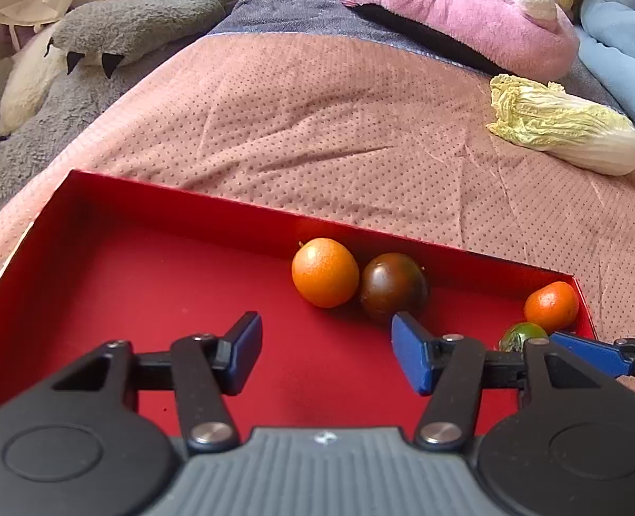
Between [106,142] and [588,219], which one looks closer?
[106,142]

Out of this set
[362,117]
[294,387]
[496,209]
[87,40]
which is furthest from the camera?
[87,40]

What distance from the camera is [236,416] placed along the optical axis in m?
0.167

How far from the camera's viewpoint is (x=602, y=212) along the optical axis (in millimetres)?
318

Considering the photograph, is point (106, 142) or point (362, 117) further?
point (362, 117)

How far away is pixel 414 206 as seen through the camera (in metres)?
0.277

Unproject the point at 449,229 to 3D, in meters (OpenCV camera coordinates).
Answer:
(0.095, -0.019, 0.270)

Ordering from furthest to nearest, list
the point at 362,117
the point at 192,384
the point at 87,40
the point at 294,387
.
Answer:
the point at 87,40 > the point at 362,117 > the point at 294,387 > the point at 192,384

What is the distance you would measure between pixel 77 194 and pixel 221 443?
0.629 feet

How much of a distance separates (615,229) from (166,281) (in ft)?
1.309

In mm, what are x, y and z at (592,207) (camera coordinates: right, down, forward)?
(273, -44, 318)

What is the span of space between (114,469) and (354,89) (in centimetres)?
35.1

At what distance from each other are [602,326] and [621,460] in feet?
0.885

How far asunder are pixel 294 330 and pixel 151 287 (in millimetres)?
78

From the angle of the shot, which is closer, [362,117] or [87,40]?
[362,117]

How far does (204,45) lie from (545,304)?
0.427 metres

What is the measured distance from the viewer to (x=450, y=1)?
0.397 m

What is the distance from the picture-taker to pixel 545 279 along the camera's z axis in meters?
0.234

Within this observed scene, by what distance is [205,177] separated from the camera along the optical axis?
243 millimetres

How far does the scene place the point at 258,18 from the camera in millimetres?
452

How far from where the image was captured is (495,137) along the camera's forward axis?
1.166 ft

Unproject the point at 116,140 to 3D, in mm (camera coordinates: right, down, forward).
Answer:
(-144, -80, 243)

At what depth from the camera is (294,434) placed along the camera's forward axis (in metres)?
0.064
